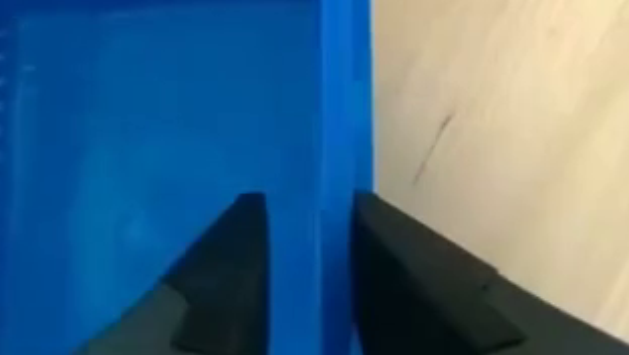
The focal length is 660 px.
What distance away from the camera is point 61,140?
0.18 metres

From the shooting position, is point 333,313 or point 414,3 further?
point 414,3

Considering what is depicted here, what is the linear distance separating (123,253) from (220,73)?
0.186ft

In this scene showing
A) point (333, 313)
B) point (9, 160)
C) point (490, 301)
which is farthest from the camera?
point (9, 160)

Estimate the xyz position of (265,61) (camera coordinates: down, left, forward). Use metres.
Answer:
(-0.032, 0.014, 0.177)

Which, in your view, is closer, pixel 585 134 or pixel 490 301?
pixel 490 301

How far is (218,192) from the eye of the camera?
0.18 m

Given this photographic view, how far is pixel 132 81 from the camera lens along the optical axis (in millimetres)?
179

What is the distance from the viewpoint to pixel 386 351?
0.296 feet

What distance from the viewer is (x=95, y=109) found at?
0.590ft

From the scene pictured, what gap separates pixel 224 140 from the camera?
178 mm

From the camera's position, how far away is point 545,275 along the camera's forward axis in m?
0.19

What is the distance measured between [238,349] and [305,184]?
0.12 metres

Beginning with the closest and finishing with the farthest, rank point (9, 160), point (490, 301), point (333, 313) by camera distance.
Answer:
point (490, 301)
point (333, 313)
point (9, 160)

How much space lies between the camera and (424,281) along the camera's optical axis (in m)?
0.08

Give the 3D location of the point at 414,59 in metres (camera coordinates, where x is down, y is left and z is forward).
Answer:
(-0.035, -0.029, 0.194)

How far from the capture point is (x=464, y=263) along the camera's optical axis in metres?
0.08

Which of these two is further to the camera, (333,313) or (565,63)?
(565,63)

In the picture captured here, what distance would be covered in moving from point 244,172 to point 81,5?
0.217 ft

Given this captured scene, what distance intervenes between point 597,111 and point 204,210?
0.12 m

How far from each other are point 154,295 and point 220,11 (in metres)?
0.12

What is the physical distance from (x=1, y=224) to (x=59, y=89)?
0.04m

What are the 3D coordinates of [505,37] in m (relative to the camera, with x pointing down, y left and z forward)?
(-0.041, -0.055, 0.193)
